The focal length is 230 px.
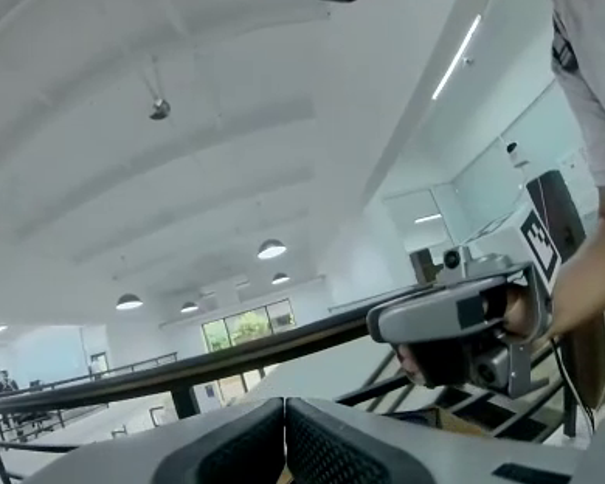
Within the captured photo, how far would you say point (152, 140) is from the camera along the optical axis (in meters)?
2.622

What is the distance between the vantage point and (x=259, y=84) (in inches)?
103.89

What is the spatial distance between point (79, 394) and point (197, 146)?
3.214 meters

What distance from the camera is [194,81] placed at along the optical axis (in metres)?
2.279

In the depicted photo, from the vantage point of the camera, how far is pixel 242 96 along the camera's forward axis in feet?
8.850

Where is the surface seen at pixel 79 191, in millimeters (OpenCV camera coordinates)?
(-3129, -893, 2587)

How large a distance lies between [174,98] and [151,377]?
290.5 centimetres

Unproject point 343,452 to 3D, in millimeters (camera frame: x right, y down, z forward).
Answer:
(16, 70, 60)

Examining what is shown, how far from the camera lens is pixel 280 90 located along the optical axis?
110.14 inches

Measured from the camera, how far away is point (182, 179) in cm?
338.0

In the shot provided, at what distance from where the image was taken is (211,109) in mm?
2669

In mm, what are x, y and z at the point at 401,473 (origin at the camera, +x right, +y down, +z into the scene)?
(29, 62, 43)

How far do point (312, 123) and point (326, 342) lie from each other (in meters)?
3.439

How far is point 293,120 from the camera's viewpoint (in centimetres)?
324.8

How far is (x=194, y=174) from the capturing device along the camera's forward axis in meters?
3.401
